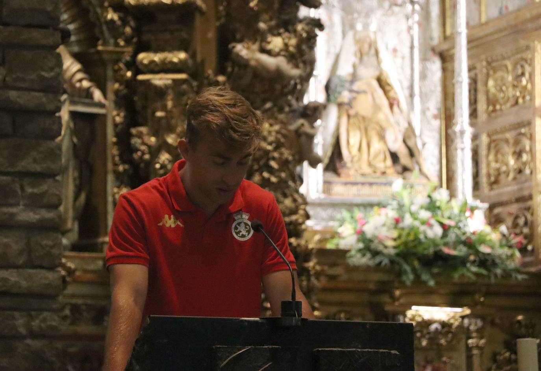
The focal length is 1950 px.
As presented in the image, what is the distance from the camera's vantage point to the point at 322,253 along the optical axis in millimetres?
13382

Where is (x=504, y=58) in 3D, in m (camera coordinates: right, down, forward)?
(2.21, -1.20, 18.35)

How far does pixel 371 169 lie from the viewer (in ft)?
62.4

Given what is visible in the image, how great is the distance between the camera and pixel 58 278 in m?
7.45

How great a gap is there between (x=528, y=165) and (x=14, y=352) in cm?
1089

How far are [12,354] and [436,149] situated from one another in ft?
41.2

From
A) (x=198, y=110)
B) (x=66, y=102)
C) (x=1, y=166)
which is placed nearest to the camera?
(x=198, y=110)

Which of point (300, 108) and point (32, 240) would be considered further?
point (300, 108)

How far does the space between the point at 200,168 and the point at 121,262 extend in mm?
319

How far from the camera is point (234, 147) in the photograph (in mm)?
4784

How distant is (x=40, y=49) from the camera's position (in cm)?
753

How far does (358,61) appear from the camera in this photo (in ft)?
64.3

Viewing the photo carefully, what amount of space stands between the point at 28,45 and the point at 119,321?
2.88 metres

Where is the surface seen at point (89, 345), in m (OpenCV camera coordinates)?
(-0.85, 0.75, 9.09)

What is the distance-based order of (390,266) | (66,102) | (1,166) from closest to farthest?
(1,166) → (66,102) → (390,266)

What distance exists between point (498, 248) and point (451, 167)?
5.19 metres

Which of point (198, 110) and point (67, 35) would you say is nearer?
point (198, 110)

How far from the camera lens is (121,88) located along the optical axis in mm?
9860

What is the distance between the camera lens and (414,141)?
19325mm

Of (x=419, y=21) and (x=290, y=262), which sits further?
(x=419, y=21)

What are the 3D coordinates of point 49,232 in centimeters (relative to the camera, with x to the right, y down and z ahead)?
(-85, 18, 751)

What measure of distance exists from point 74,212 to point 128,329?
15.8 feet

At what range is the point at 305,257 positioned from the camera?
9947 mm
